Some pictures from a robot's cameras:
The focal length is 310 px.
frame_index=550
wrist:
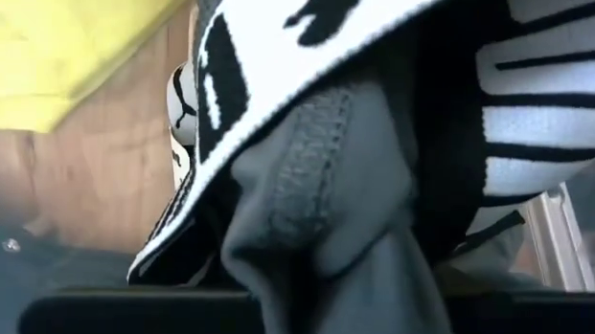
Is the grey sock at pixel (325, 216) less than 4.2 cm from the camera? No.
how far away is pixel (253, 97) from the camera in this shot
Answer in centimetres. 6.8 cm.
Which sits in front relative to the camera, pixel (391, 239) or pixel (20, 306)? Pixel (391, 239).
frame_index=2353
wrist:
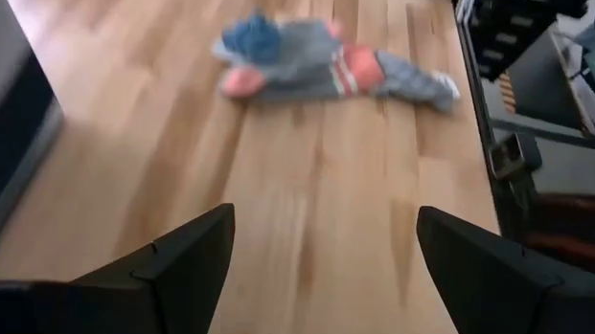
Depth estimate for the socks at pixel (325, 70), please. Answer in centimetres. 45.1 cm.
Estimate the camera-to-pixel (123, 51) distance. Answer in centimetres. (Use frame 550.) 17.7 cm.
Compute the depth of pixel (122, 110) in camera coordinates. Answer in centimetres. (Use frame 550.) 18.8 cm.
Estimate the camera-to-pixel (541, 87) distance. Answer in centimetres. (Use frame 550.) 7.7 cm.
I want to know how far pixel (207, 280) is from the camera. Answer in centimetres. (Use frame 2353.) 8.2 cm.
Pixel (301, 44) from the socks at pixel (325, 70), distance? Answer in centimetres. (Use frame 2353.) 5.2 cm.
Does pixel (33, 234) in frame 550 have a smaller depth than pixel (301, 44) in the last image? Yes.
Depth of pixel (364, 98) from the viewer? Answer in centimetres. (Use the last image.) 45.4 cm.
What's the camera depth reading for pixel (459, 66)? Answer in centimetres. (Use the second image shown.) 54.9 cm.
